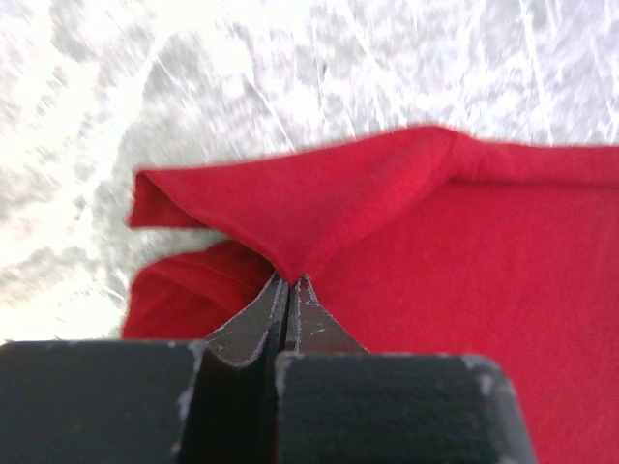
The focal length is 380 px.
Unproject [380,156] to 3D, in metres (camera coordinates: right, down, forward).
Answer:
(0.047, -0.051, 0.244)

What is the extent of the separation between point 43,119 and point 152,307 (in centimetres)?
11.5

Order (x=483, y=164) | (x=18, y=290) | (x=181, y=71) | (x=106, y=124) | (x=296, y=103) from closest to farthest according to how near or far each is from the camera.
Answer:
(x=18, y=290) → (x=106, y=124) → (x=181, y=71) → (x=296, y=103) → (x=483, y=164)

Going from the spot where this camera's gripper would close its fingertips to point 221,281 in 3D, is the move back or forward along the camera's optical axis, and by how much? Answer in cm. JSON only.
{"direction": "forward", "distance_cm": 5.0}

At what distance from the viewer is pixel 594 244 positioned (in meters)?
0.353

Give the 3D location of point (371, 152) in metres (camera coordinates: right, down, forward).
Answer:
(0.041, -0.053, 0.244)

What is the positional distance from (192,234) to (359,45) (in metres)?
0.193

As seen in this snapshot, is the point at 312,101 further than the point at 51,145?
Yes

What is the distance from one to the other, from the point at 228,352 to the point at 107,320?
0.153 m

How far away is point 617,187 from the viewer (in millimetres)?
372

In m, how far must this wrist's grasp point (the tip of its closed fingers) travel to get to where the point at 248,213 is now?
0.064

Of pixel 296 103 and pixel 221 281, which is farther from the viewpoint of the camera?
pixel 296 103

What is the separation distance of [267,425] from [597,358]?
0.388m

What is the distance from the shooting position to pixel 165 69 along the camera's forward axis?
228 millimetres

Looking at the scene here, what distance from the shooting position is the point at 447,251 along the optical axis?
0.938ft

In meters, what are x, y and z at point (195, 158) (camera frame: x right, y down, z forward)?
(-0.067, -0.046, 0.227)

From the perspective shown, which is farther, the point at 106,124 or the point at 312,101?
the point at 312,101

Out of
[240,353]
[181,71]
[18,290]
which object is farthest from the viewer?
[181,71]

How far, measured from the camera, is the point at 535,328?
1.028 feet

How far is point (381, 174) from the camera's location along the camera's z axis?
234 millimetres

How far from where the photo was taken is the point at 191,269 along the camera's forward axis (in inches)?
7.85

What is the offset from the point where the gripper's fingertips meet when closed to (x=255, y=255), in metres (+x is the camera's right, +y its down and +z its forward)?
(-0.023, -0.006, 0.063)

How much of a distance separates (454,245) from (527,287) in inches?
3.36

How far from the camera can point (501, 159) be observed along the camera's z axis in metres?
0.300

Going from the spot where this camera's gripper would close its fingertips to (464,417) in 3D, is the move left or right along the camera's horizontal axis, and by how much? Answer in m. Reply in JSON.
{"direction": "right", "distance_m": 0.018}

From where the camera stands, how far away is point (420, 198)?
0.890 ft

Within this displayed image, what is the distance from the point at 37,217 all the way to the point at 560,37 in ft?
1.654
